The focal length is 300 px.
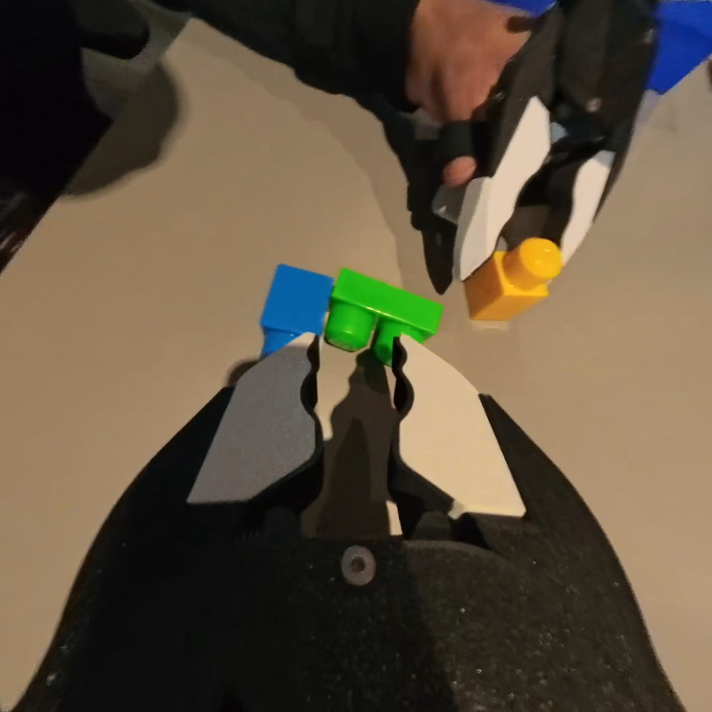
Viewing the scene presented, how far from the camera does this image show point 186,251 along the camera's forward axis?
7.44 inches

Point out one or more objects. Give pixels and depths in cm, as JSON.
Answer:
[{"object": "blue block", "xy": [296, 301], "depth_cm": 15.9}, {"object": "orange block", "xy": [506, 285], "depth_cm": 18.2}]

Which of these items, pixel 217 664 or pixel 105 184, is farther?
pixel 105 184

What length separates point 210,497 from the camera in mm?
62

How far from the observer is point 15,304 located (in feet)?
0.53

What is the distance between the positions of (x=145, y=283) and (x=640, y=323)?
364mm

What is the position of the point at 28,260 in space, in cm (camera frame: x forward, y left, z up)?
(16.9, 18.5, 5.4)

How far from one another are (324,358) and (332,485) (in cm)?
7.3

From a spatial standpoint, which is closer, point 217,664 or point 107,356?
point 217,664

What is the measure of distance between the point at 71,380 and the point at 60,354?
1.6cm

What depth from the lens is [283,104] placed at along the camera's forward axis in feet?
0.80

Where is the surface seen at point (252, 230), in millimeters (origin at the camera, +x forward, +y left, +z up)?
(203, 70, 86)

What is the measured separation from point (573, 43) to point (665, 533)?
11.25 inches

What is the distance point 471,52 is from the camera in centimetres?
19.4

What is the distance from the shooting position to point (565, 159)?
193 millimetres

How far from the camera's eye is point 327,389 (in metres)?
0.18

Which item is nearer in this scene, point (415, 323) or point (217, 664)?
point (217, 664)

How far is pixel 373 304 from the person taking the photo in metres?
0.17
